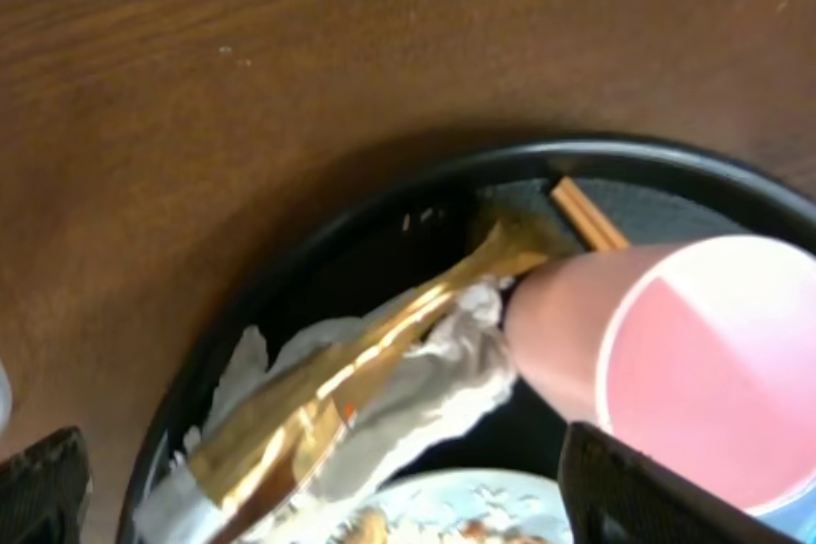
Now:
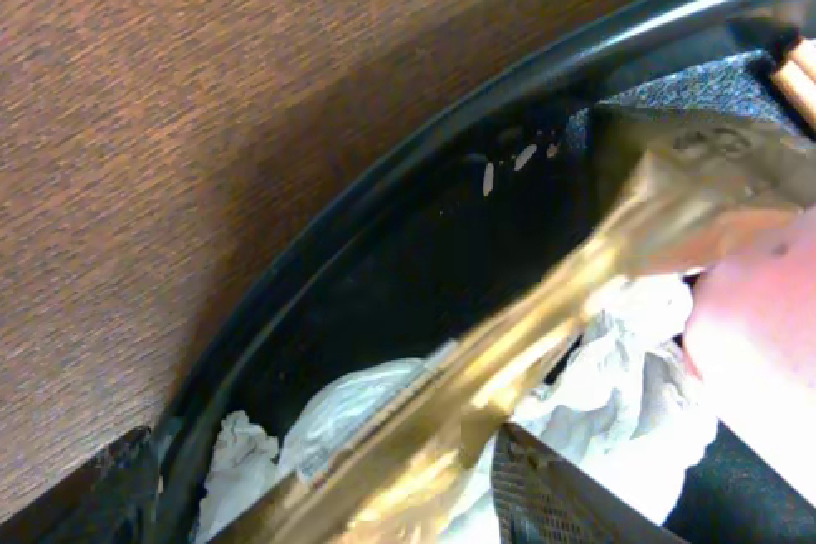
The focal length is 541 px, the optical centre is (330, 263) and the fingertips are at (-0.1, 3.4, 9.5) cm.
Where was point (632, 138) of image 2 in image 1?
[490, 214]
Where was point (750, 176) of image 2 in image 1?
[534, 241]
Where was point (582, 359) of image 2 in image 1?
[443, 329]
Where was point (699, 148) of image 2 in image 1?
[517, 225]
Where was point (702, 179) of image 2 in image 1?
[516, 239]
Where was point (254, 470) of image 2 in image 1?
[252, 374]
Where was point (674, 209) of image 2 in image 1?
[504, 249]
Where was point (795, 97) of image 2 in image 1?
[562, 206]
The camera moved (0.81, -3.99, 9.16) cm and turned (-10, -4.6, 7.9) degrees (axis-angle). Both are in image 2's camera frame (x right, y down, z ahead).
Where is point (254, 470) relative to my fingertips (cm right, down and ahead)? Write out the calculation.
In image 1: (252, 374)
Lens distortion: small
With the camera's turn undone = (252, 374) rotated by (10, 4.6, -7.9) degrees = (306, 284)
Shift in y = 284 - 470 = -186 px
Pixels from centre = 284 - 263 = 21 px
Depth = (focal length * move down - pixels from centre * move ahead) / shift = (541 * (-3.99) - 21 * 9.16) / (-186) = (-2158.59 - 192.36) / (-186) = -2350.95 / (-186) = 12.6 cm
Right of the camera = (x - centre x) * depth / focal length = (254 - 330) * 12.6 / 541 = -1.8 cm
Down from the camera = (y - centre y) * depth / focal length = (470 - 263) * 12.6 / 541 = 4.8 cm
Offset = (right, down, depth) - fingertips = (-1.8, 4.8, 12.6) - (-0.1, 3.4, 9.5) = (-1.7, 1.4, 3.1) cm
Between the fingers? no
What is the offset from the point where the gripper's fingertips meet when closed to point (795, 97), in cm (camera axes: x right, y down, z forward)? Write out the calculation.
In image 1: (562, 206)
Lens distortion: small
With the camera's turn undone = (562, 206) rotated by (10, 4.6, -7.9) degrees = (608, 66)
Shift in x = 608 - 795 = -187 px
Pixels from centre = 608 - 330 = 278 px
Depth = (focal length * move right - pixels from centre * move ahead) / shift = (541 * 0.81 - 278 * 9.16) / (-187) = (438.21 - 2546.48) / (-187) = -2108.27 / (-187) = 11.3 cm
Right of the camera: about 9.9 cm
Down from the camera: about -3.5 cm
Offset = (right, down, depth) - fingertips = (9.9, -3.5, 11.3) - (-0.1, 3.4, 9.5) = (10.0, -6.9, 1.8) cm
Between the fingers? no
